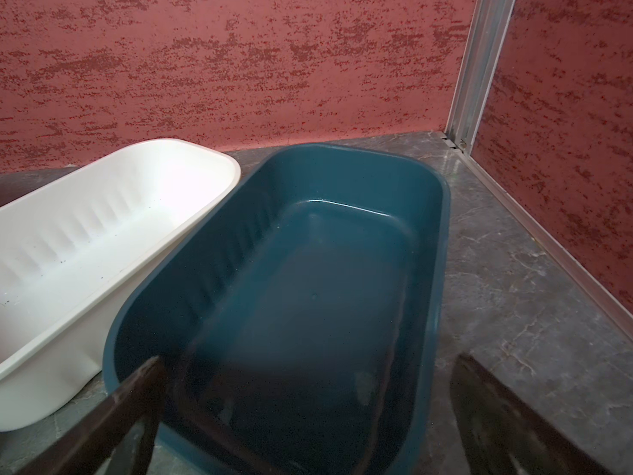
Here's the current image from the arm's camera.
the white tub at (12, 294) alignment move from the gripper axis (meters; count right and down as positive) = -0.25, 0.08
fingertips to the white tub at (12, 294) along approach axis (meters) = 0.13
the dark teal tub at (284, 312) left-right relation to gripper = left
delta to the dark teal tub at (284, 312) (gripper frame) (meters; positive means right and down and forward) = -0.01, 0.08, 0.10
